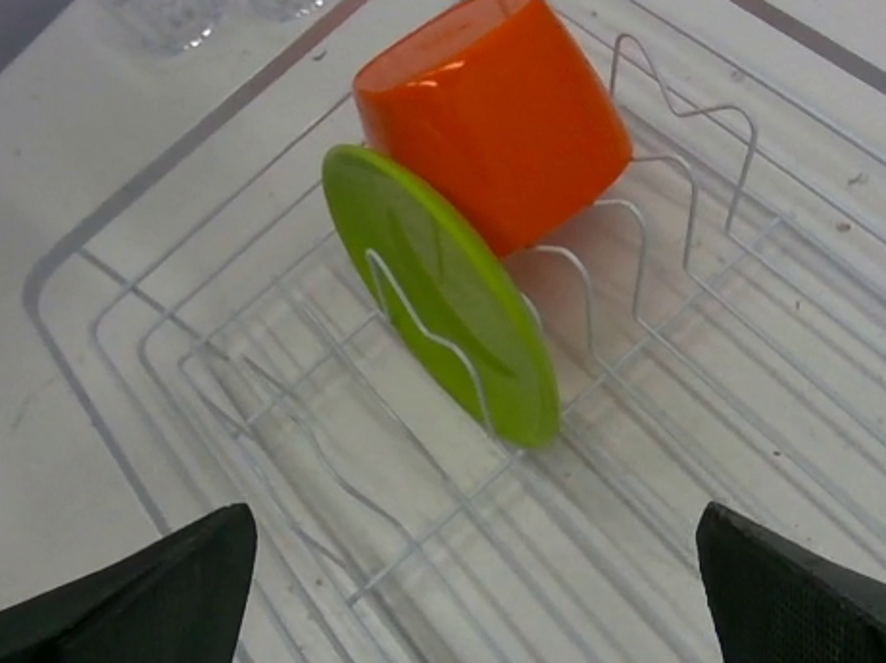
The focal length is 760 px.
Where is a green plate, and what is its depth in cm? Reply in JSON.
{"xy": [391, 214], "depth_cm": 30.2}
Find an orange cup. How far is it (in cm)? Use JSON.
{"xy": [489, 102], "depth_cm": 28.3}
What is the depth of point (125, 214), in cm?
48.5
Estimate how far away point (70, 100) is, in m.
0.537
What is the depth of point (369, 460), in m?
0.383
